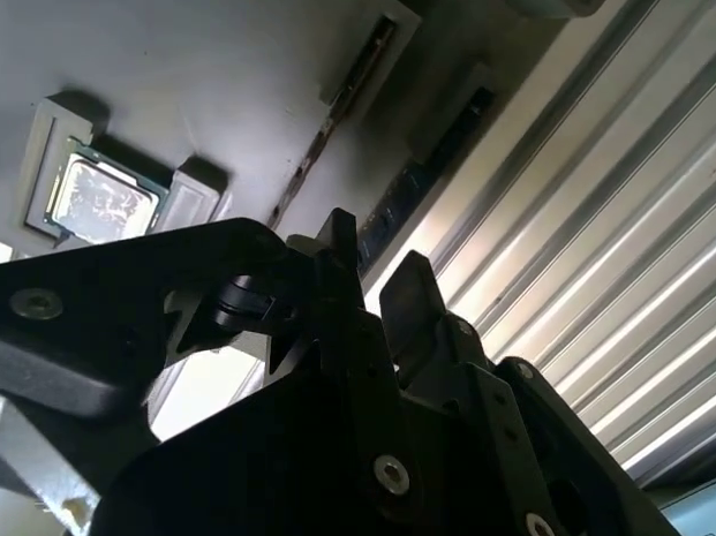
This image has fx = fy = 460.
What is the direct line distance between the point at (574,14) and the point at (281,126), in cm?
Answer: approx. 9.6 centimetres
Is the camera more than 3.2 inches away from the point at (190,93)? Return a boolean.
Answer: true
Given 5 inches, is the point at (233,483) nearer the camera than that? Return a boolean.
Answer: true
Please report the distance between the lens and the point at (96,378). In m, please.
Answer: approx. 0.063 metres
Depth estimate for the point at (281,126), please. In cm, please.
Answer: approx. 16.3 centimetres
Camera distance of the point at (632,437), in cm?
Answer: approx. 25.8 centimetres
